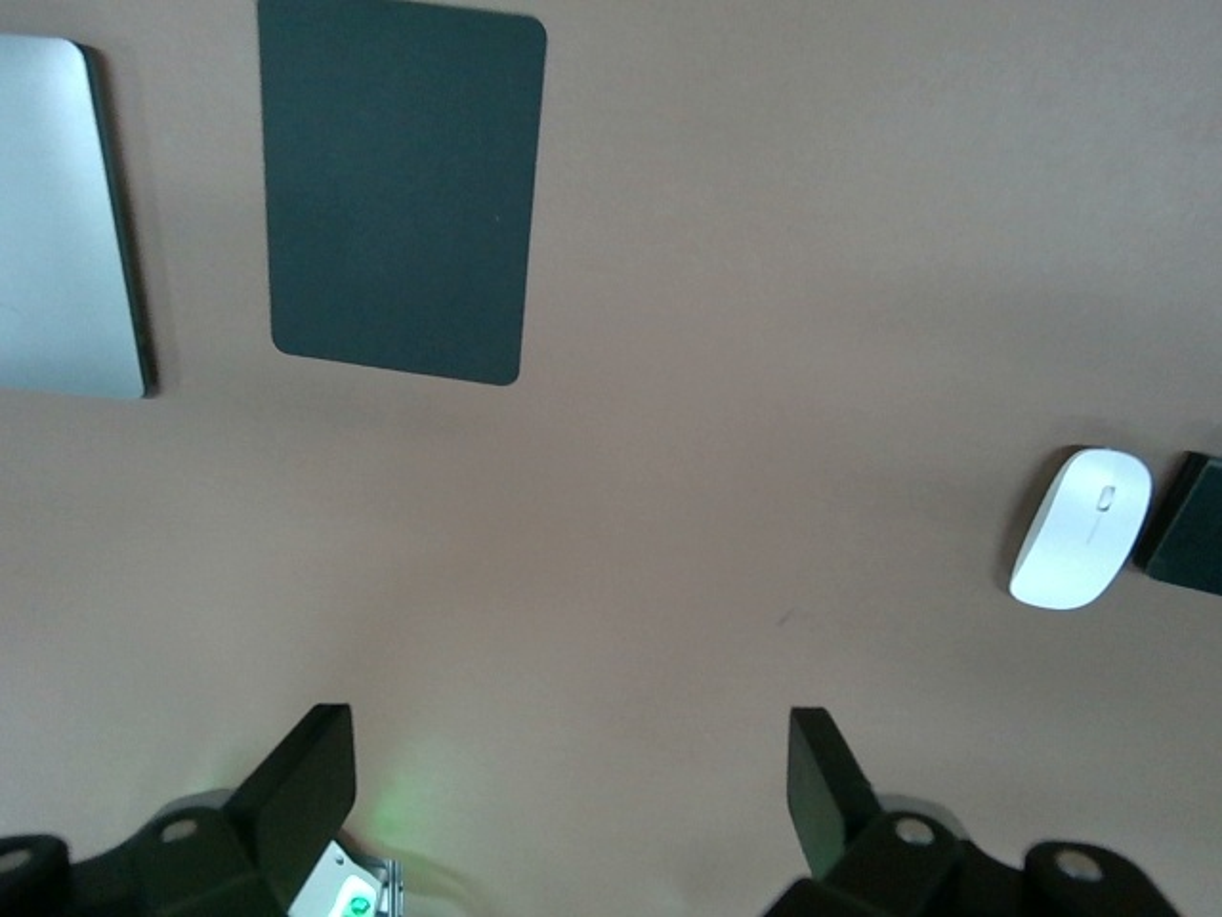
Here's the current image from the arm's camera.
How much is the width of the mouse seen at (x=1075, y=549)? Measure in mm.
To grasp the mouse seen at (x=1075, y=549), the gripper must open about 62 mm.

How long do you think the mouse seen at (x=1075, y=549) is? Measure in mm.
The longest measurement of the mouse seen at (x=1075, y=549) is around 109 mm.

